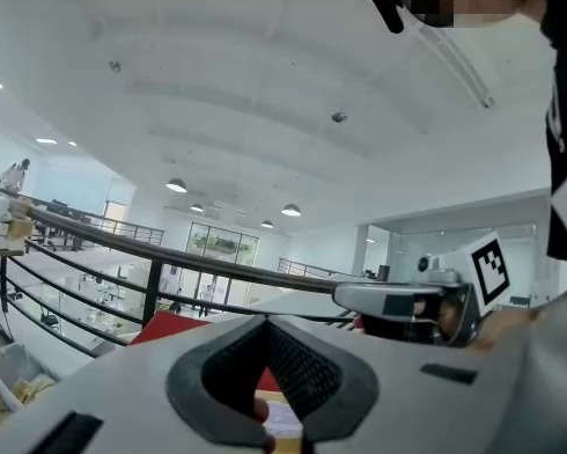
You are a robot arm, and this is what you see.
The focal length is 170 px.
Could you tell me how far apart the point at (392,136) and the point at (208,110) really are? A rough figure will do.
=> 3.7 m
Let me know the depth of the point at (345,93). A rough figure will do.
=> 2.3 m
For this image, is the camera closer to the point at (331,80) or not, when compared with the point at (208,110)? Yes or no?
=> Yes
